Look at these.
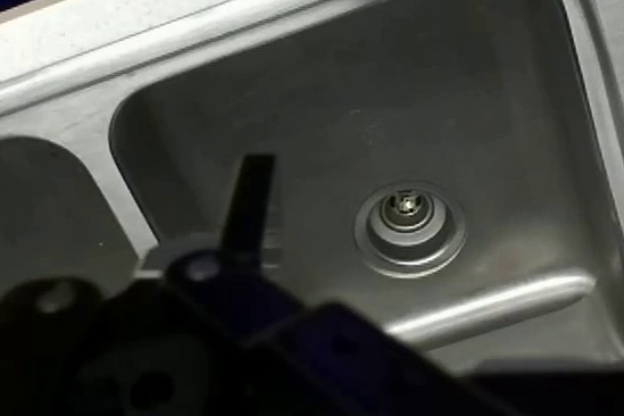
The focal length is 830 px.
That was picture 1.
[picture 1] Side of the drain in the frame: right.
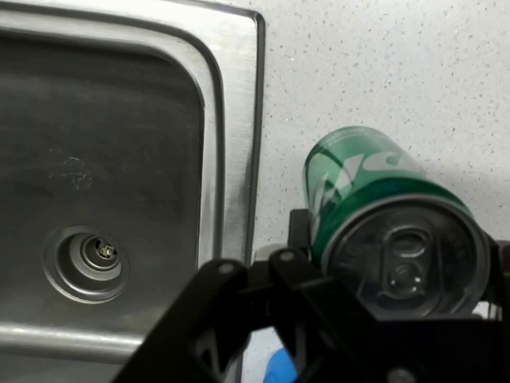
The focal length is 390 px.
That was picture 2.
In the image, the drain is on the left.
